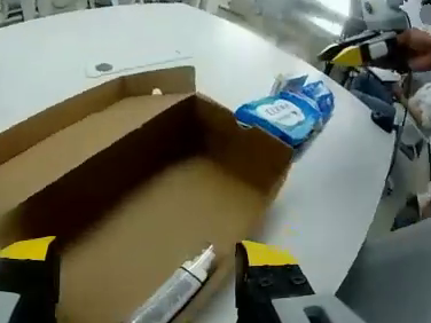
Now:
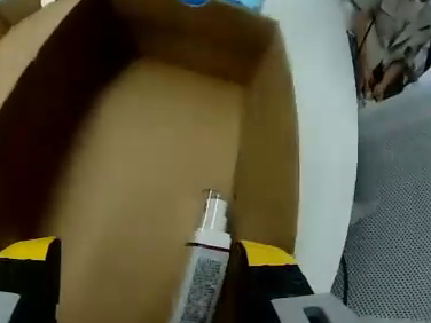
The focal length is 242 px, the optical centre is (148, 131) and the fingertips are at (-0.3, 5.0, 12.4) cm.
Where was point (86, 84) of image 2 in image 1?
[160, 155]
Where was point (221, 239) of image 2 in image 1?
[201, 274]
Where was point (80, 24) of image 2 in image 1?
[172, 118]
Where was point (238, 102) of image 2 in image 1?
[255, 203]
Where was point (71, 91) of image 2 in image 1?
[150, 155]
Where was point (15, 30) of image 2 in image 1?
[129, 100]
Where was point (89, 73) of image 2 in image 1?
[165, 150]
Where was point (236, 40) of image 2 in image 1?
[264, 158]
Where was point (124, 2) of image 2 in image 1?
[203, 112]
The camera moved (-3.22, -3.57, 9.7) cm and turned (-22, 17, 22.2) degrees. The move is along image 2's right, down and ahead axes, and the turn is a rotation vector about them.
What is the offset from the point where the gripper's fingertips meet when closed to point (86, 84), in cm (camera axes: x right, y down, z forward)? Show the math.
Same point in image 1: (160, 155)
Lens distortion: too large to triangulate
Depth ≈ 20.0 cm
Right of the camera ≈ -5.3 cm
Down from the camera ≈ -4.0 cm
Offset = (right, down, depth) - fingertips = (-5.3, -4.0, 20.0) - (-0.3, 5.0, 12.4) = (-5.0, -9.0, 7.6) cm
Between the fingers? no
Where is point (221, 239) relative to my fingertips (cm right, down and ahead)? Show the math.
Same point in image 1: (201, 274)
Lens distortion: too large to triangulate
Depth ≈ 13.9 cm
Right of the camera ≈ 4.7 cm
Down from the camera ≈ 7.0 cm
Offset = (right, down, depth) - fingertips = (4.7, 7.0, 13.9) - (-0.3, 5.0, 12.4) = (5.0, 2.0, 1.5) cm
Between the fingers? no
